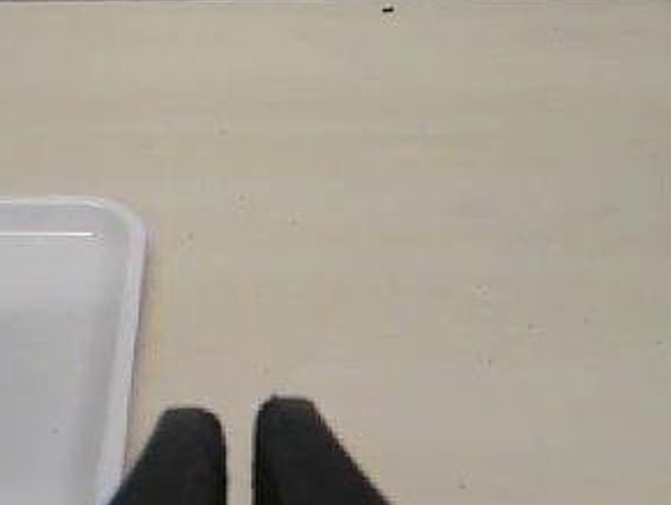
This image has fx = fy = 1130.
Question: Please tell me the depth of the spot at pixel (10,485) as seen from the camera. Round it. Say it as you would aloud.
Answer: Thirty-six centimetres

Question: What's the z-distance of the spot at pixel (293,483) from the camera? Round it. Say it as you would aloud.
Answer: Ten centimetres

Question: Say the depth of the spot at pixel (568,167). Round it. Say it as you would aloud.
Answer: Fifty-four centimetres

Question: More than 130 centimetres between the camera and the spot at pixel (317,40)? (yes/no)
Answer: No

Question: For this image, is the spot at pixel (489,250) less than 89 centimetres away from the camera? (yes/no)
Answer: Yes

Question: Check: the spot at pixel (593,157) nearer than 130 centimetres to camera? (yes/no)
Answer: Yes

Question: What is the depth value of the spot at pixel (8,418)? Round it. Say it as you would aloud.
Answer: Thirty-eight centimetres

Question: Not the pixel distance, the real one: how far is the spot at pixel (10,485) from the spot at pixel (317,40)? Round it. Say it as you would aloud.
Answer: Thirty-six centimetres

